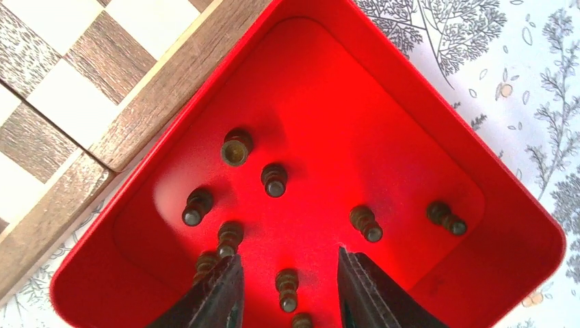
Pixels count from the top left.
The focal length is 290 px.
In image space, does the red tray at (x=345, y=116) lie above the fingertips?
yes
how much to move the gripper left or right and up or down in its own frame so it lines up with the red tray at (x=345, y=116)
right: 2.7 cm; up: 2.4 cm
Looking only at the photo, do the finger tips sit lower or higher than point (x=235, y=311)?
higher
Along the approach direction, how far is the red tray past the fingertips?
~9.8 cm
